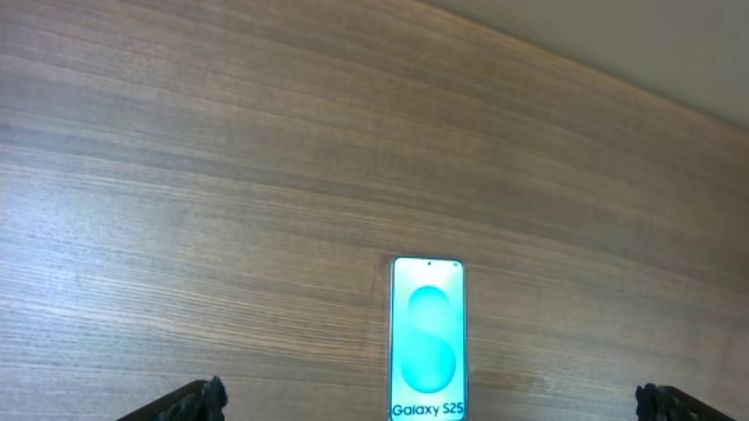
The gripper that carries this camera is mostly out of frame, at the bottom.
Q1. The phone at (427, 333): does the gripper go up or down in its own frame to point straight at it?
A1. The gripper should go down.

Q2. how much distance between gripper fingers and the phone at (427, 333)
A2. About 31.3 cm from the phone at (427, 333).

